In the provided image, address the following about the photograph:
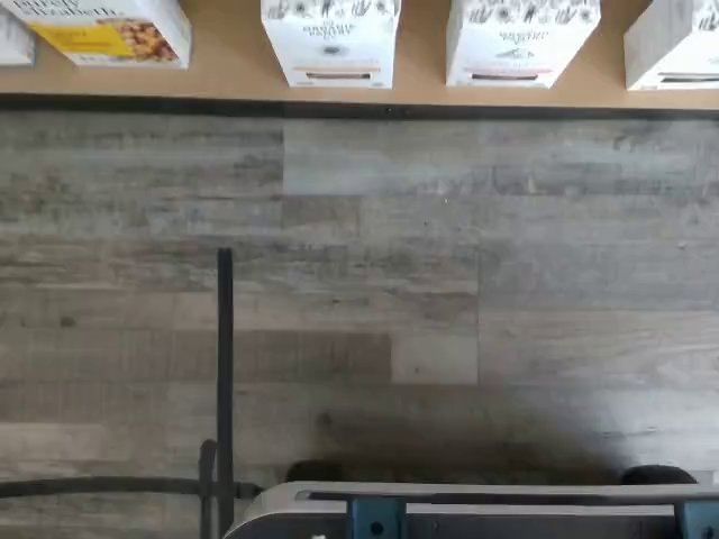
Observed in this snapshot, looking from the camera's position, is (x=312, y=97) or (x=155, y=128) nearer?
(x=312, y=97)

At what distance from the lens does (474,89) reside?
77.5cm

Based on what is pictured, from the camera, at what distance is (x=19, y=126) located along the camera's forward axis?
0.866 meters

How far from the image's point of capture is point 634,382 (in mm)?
825

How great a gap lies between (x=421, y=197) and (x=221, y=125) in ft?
0.882

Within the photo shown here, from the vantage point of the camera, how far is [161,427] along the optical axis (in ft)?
2.751

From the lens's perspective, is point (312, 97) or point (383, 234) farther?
point (383, 234)

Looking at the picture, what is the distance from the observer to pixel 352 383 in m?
0.835

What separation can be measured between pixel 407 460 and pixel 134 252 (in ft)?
1.400

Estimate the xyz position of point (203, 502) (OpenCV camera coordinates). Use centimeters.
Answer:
(-20.2, 26.9, 83.2)

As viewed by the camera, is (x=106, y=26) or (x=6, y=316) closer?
(x=106, y=26)

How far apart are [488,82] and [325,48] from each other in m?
0.199

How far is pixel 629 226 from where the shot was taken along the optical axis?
836 millimetres

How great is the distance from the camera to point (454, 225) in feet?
2.761

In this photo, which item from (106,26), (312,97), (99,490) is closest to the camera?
(106,26)

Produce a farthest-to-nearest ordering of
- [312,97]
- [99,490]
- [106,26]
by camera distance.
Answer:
[99,490]
[312,97]
[106,26]

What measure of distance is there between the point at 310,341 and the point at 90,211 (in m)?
0.322

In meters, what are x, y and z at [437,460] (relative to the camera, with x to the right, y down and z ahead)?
(0.083, 0.218, 0.826)

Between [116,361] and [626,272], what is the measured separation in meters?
0.638

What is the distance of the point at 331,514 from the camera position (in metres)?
0.504

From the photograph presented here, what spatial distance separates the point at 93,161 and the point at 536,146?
556 mm

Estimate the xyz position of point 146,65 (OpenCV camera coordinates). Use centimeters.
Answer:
(-25.3, -24.6, 77.6)

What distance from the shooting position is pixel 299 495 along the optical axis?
55.3 cm
